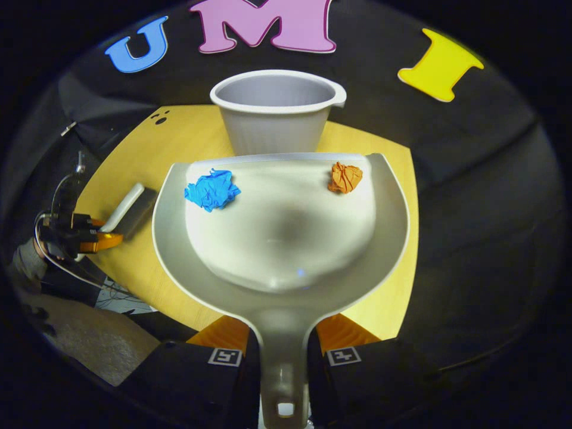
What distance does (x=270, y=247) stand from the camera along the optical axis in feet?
0.54

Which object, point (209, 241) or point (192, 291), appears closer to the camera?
point (192, 291)

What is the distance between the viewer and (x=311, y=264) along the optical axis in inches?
6.13

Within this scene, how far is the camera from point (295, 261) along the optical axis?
0.516 ft

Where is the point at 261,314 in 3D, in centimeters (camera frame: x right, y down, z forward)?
(-1.6, 7.4, 10.8)

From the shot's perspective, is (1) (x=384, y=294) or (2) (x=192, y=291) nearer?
(2) (x=192, y=291)

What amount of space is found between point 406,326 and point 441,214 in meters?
0.43

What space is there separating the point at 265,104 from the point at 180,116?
462 mm

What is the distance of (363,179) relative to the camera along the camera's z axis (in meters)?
0.17

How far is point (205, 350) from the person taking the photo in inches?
2.41

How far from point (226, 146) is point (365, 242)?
18.80 inches

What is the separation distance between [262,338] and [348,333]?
5.0 centimetres

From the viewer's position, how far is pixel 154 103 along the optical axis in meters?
0.61

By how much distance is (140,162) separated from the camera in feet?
1.53

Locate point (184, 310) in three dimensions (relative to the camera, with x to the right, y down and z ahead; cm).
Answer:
(-20.3, 21.8, 29.5)

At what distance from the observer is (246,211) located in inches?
6.86

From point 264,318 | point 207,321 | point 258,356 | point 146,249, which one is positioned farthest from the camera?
point 146,249

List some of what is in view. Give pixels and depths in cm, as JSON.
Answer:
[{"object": "blue paper ball", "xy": [212, 189], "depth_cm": 17.2}, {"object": "orange paper ball", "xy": [345, 177], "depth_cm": 16.7}, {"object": "dustpan", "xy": [280, 238], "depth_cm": 16.6}]
